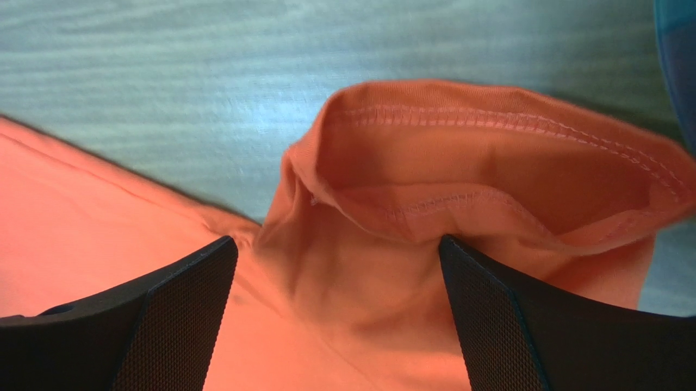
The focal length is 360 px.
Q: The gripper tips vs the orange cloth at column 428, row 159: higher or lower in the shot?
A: Lower
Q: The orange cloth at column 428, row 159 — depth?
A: Roughly 0.142 metres
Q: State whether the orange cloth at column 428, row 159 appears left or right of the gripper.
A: Right
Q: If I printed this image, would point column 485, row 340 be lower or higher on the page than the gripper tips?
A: Lower
